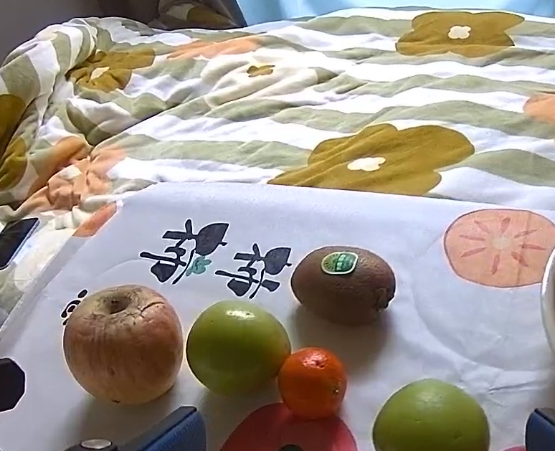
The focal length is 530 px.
- I'd like the distance from the camera to the green apple at (430, 437). Measure in centimetres. A rough figure will do.
- 20 centimetres
- Figure out whether the surface at (83, 156) or the kiwi is nearer the camera.
- The kiwi
- checking depth order, the surface at (143, 344) or the surface at (405, 103) nearer the camera?
- The surface at (143, 344)
